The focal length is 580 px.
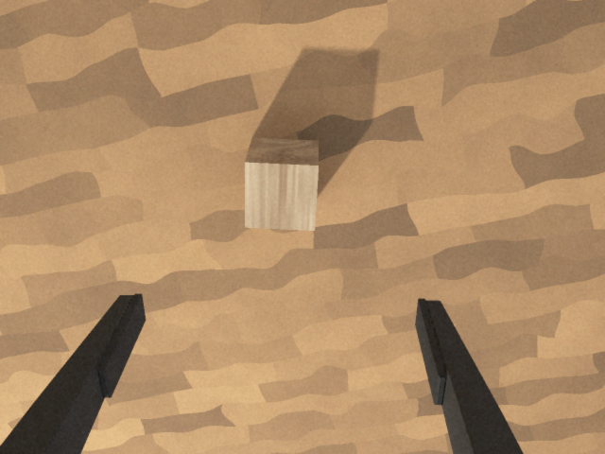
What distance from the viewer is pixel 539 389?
1.015ft

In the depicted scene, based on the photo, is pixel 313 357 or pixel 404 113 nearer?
pixel 404 113

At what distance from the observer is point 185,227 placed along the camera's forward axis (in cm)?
26.7

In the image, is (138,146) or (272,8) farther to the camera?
(138,146)

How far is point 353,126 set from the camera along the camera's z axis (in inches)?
9.56

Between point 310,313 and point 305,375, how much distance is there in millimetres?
41

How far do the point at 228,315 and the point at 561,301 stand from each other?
0.165 metres

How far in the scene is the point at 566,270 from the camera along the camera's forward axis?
0.274 m

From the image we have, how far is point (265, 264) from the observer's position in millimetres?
276

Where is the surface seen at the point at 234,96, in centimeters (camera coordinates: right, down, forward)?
(-2.8, -5.4, 23.8)

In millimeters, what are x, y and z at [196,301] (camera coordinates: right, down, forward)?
(-53, 37, 287)

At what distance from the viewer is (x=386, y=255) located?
0.893ft

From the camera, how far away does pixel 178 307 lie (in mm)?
289

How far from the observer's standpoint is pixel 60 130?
0.246m

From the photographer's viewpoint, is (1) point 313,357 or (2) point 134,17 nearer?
(2) point 134,17

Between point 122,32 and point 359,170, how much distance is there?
112mm
